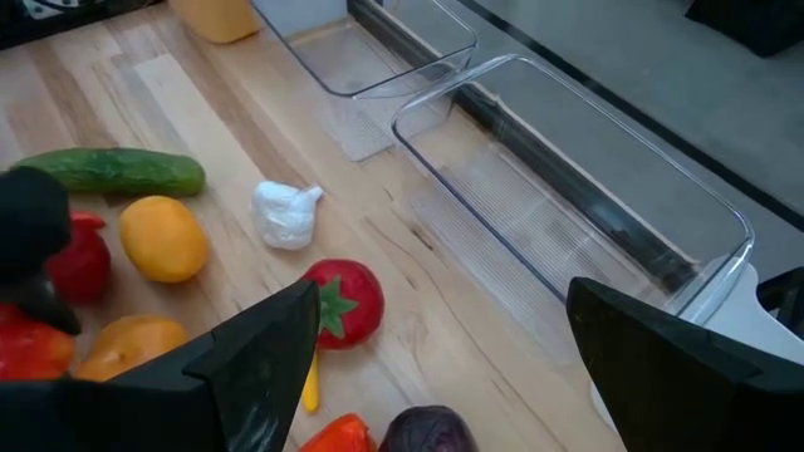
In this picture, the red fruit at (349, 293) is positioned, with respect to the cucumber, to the right.
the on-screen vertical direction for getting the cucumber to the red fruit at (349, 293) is down
